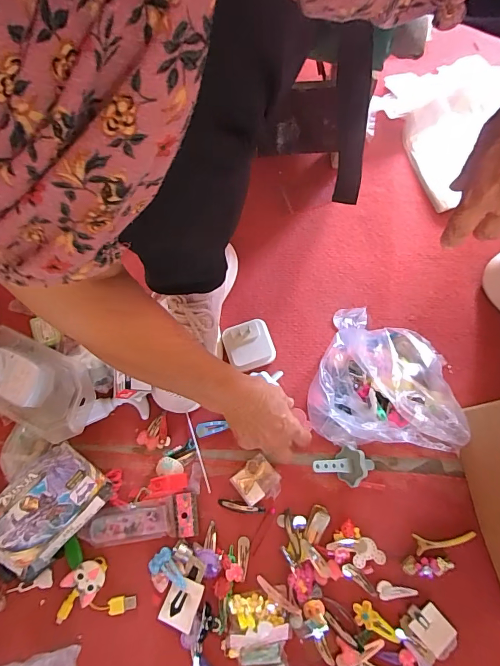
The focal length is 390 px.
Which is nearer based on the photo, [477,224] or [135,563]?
[477,224]

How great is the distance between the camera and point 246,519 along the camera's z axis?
0.485 metres

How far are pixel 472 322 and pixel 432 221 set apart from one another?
0.162 metres

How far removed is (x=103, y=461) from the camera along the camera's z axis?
0.499m

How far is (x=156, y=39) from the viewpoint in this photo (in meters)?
0.123

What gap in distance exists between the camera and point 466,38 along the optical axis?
0.679 metres

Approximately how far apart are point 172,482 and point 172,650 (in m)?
0.192

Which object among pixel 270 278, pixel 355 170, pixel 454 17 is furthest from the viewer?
pixel 270 278

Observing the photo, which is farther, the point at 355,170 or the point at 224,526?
the point at 224,526

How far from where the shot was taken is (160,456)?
19.74 inches

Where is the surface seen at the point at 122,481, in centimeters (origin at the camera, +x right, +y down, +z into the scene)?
(-16.3, 18.9, 49.5)

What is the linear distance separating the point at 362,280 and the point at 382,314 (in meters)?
0.058

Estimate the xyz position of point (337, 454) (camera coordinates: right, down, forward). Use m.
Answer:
(0.111, 0.154, 0.492)

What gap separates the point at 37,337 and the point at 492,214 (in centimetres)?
54.0

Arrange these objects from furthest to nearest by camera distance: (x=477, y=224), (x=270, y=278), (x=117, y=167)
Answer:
(x=270, y=278), (x=477, y=224), (x=117, y=167)

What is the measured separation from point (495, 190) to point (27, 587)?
615mm

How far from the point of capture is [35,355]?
1.597 feet

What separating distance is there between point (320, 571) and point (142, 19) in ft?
1.715

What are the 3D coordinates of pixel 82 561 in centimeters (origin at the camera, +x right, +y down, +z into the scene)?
(-20.1, 27.4, 46.6)

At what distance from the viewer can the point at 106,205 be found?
152mm

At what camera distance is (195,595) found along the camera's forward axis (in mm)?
452

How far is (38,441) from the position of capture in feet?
1.620

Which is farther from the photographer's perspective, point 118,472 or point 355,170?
point 118,472
